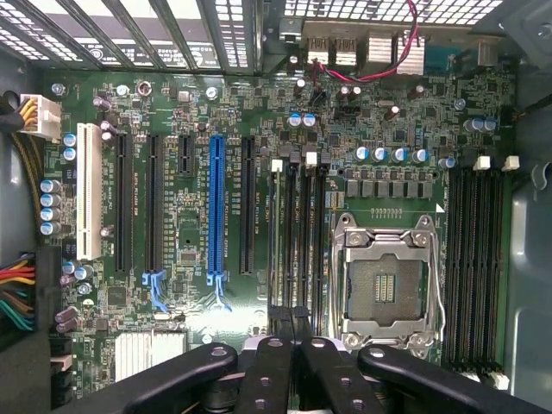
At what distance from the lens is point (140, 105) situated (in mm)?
227

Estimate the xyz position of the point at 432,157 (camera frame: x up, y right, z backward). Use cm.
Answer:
(3.8, 11.1, -23.8)

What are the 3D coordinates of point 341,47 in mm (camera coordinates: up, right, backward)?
(105, 42, -216)

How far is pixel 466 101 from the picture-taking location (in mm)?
238

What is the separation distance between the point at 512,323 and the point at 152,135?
11.08 inches

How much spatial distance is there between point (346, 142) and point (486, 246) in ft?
0.406

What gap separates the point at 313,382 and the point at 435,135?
0.205 m

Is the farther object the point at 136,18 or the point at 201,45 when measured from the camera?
the point at 201,45

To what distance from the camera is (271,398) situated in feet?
0.252

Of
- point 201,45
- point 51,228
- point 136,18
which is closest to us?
point 136,18

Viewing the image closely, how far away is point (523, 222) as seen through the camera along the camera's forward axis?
23.8 centimetres

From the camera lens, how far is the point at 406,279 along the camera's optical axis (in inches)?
9.33

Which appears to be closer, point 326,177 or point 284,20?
point 284,20

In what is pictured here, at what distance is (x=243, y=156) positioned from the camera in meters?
0.224

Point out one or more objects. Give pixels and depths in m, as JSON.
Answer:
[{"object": "CPU socket", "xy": [386, 285], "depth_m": 0.237}]

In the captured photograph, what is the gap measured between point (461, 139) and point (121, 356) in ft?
0.906

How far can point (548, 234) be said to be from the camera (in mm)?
217

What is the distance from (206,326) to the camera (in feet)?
0.768
